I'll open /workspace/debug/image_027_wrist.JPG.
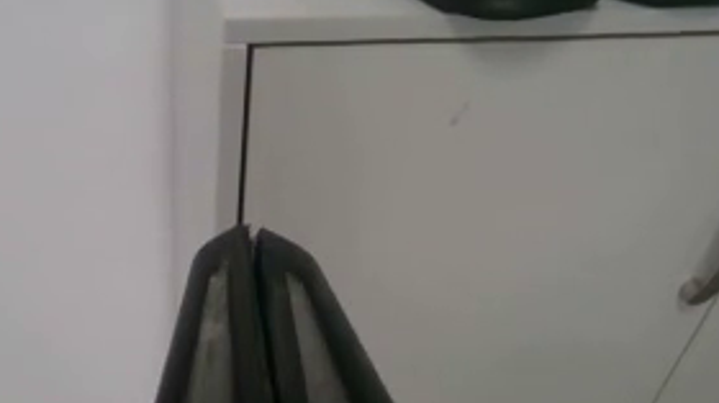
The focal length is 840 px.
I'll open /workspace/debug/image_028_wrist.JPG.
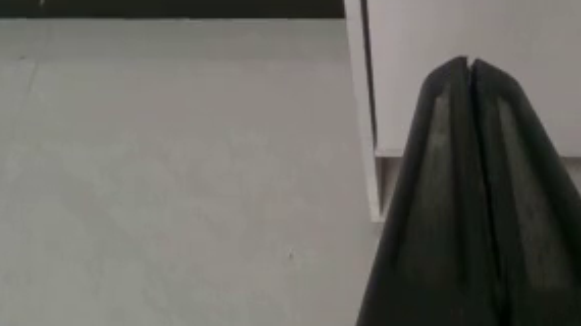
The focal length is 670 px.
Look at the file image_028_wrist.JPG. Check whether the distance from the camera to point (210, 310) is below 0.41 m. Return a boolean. false
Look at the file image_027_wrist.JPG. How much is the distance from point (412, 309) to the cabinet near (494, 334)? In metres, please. 0.051 m
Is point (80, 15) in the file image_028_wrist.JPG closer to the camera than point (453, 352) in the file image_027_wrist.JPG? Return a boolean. false
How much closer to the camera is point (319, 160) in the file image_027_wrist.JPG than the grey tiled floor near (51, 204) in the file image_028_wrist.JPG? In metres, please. 0.345 m
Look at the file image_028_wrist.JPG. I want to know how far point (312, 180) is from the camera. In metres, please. 0.645 m
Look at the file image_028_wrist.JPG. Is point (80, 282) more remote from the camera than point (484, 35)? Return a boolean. true
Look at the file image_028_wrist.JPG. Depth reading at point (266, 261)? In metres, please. 0.616 m
